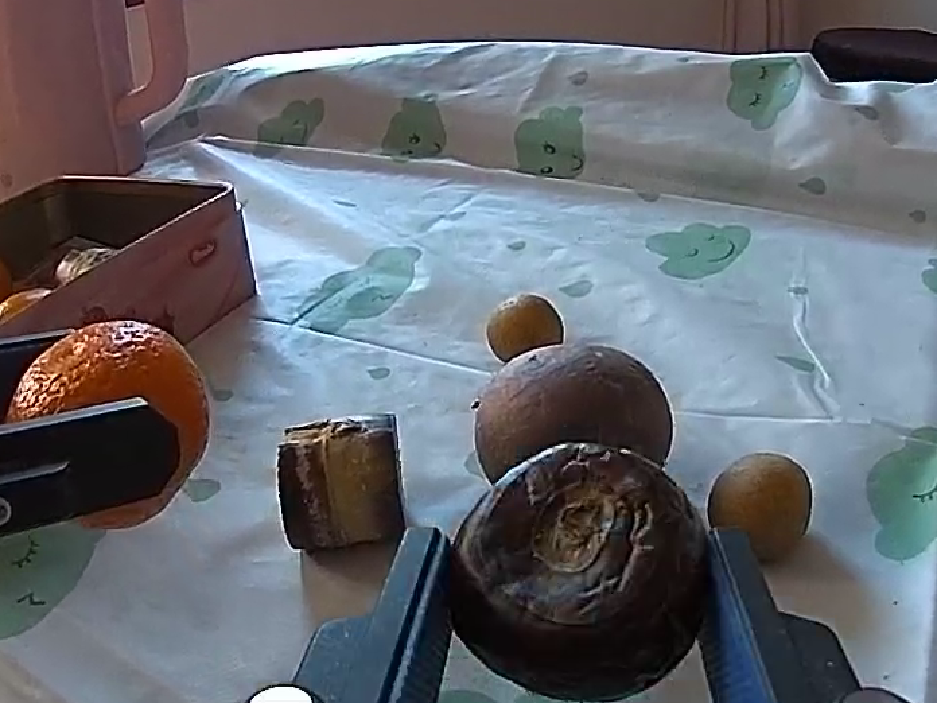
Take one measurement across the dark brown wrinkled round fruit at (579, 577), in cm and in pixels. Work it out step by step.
Physical span ≈ 3.6 cm
Edges: (559, 698), (601, 447)
Apparent span = sqrt((601 - 559)^2 + (698 - 447)^2) = 254 px
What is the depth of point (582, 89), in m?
0.468
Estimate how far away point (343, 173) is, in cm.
47.2
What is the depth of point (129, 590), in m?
0.188
